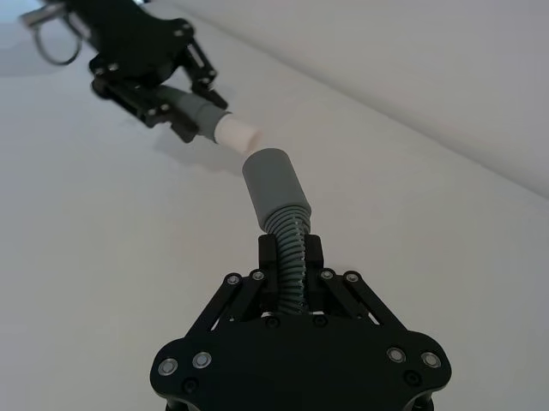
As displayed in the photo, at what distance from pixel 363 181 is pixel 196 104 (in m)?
0.175

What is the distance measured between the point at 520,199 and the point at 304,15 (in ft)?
1.123

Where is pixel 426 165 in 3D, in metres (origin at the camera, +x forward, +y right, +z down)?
(0.349, 0.157, -0.041)

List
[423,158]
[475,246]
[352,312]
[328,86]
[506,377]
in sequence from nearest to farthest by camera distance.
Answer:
[352,312] → [506,377] → [475,246] → [423,158] → [328,86]

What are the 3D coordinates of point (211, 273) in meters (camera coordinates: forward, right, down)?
(0.242, -0.047, 0.049)

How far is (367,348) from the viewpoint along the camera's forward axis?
104 mm

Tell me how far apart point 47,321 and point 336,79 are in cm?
43.0

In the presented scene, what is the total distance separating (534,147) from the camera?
0.335 m

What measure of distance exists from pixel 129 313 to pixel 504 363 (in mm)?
242

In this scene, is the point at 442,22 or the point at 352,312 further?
the point at 442,22

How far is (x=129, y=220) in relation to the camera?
27.2 cm

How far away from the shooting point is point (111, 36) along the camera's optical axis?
22.5cm

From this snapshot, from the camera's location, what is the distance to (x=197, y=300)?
0.228 meters

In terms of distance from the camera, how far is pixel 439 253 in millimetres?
269

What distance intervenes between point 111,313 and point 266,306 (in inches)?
5.20

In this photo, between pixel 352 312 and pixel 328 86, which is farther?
pixel 328 86

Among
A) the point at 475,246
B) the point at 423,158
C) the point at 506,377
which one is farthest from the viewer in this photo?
the point at 423,158

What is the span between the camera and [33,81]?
1.311 ft

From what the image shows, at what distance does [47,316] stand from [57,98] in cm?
26.8

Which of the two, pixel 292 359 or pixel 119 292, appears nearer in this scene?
pixel 292 359

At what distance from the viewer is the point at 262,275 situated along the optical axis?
14.9 cm

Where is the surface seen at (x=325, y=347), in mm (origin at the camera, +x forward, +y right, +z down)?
(105, 15, 45)

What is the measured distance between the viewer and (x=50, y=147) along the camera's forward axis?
324 millimetres
